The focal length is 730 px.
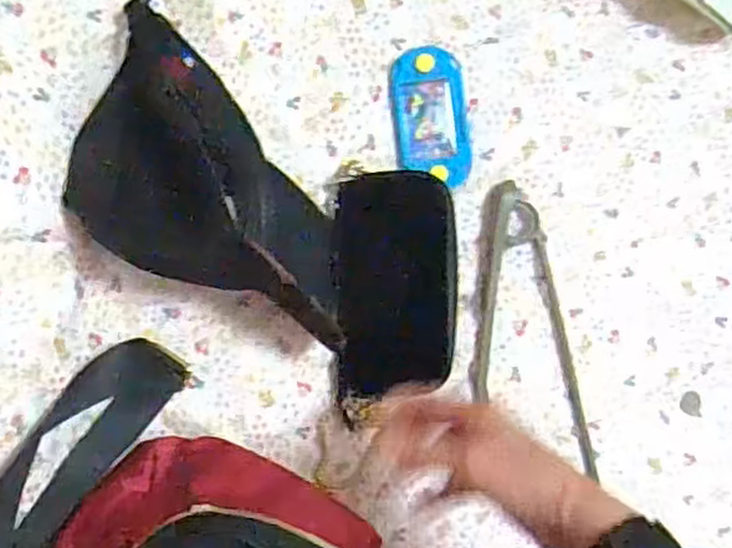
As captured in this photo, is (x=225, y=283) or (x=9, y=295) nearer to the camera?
(x=9, y=295)

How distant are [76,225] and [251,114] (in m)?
0.171

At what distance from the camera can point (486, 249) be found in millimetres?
675

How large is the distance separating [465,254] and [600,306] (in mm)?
143

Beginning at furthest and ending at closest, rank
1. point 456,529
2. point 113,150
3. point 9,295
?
point 456,529
point 113,150
point 9,295

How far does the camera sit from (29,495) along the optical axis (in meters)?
0.562

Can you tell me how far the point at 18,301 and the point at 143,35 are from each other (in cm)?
23.1

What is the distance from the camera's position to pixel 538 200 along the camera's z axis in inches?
26.69

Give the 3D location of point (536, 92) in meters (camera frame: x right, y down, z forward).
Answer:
(0.158, -0.168, 0.677)

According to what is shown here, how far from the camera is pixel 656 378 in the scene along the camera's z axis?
2.323 feet

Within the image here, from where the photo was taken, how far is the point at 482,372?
0.670 metres

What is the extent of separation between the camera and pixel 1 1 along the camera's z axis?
1.749 ft

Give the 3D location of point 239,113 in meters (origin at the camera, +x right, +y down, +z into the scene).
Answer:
(-0.108, -0.137, 0.617)

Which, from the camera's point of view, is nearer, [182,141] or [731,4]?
[182,141]

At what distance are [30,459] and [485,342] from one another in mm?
393

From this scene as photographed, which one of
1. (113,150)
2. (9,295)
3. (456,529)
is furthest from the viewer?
(456,529)

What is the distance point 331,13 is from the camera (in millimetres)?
647

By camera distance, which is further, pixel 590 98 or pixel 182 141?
pixel 590 98

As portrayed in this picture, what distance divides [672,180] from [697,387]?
20.1 centimetres

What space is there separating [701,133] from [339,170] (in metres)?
0.359

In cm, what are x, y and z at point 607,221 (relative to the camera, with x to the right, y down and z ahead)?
(22.6, -4.9, 69.1)

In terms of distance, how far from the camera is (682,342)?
2.345 feet

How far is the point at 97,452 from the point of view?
1.924 feet
